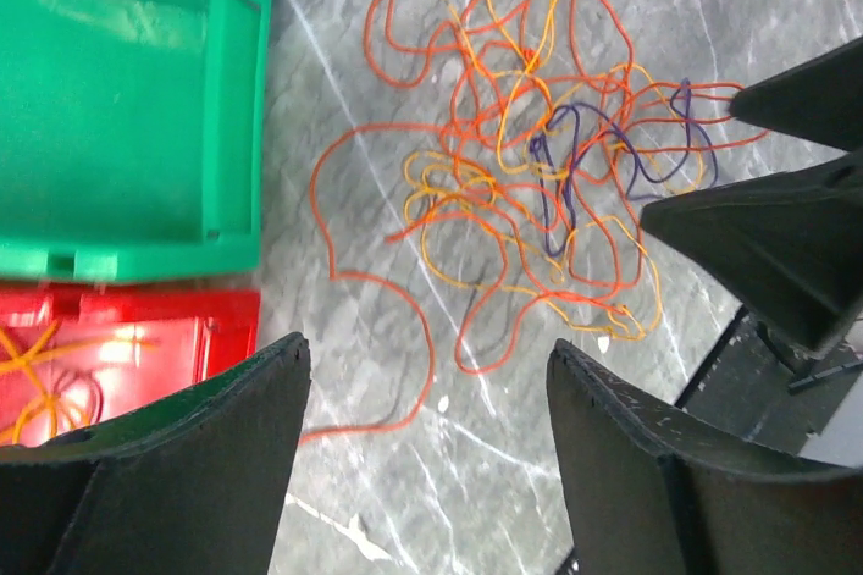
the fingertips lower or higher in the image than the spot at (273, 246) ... lower
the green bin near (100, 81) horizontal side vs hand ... left
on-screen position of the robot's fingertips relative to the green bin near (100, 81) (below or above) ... below
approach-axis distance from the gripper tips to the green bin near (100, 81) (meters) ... 0.12
